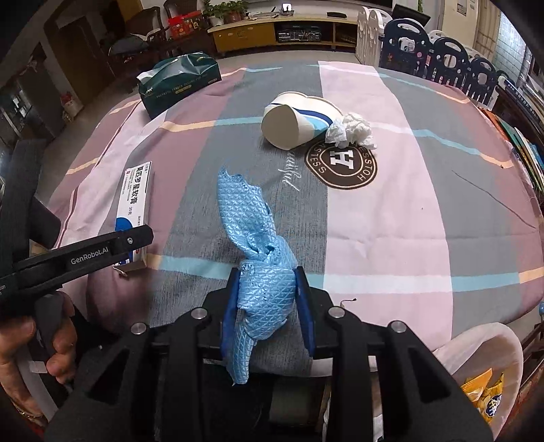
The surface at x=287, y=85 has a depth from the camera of 30.9 centimeters.
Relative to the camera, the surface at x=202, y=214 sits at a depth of 20.3 centimeters.
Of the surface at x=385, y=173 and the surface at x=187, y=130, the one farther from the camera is the surface at x=187, y=130.
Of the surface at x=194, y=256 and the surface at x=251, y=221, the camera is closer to the surface at x=251, y=221.
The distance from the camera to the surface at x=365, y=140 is 20.6 centimeters.
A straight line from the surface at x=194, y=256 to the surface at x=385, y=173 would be 21.3 centimeters long.
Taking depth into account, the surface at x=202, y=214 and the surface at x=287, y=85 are 27.2 centimeters apart.
